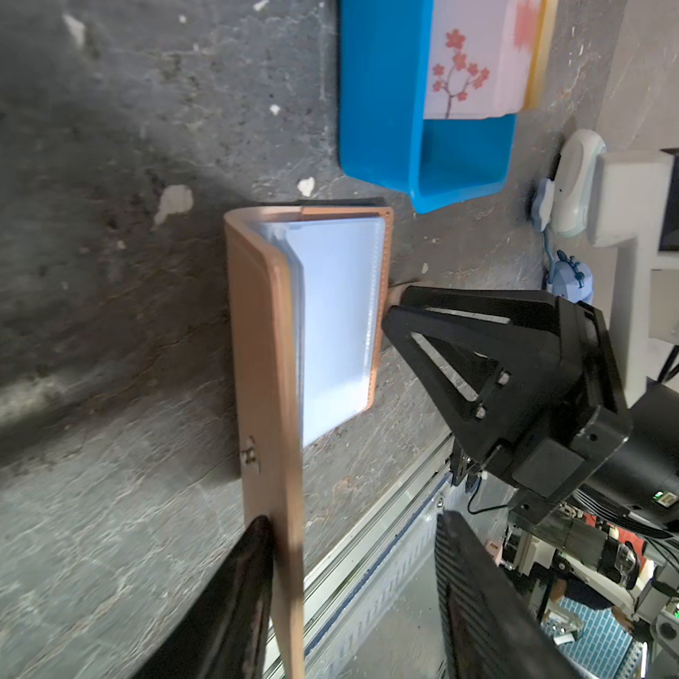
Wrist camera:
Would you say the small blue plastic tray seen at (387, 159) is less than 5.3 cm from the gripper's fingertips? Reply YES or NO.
NO.
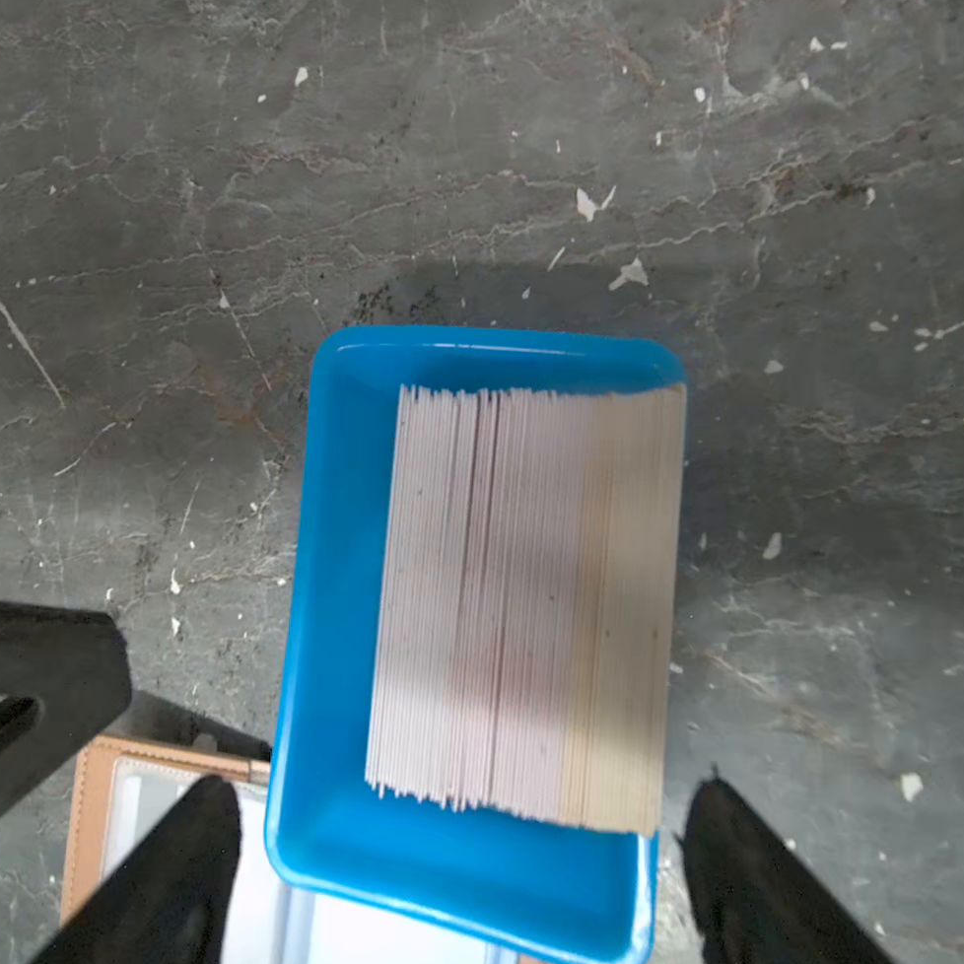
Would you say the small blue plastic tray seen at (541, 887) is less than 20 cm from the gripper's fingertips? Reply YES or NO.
YES.
